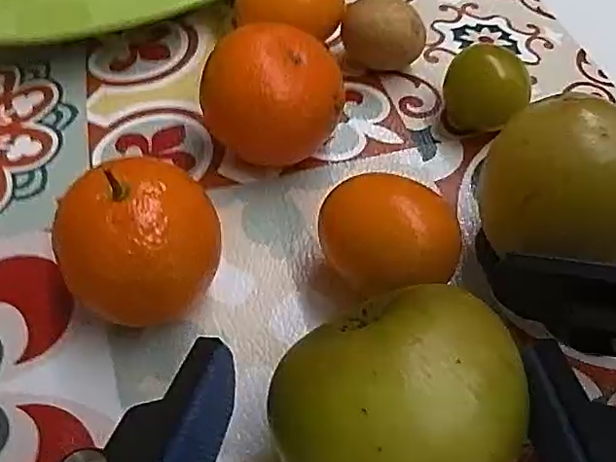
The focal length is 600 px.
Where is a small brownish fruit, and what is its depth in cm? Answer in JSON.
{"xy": [383, 30], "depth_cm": 18.8}
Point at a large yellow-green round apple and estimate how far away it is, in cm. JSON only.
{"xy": [394, 408], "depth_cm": 8.9}
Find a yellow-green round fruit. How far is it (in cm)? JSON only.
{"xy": [573, 180], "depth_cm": 13.1}
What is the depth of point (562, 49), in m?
0.231
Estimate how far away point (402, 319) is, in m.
0.099
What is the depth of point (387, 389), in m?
0.090
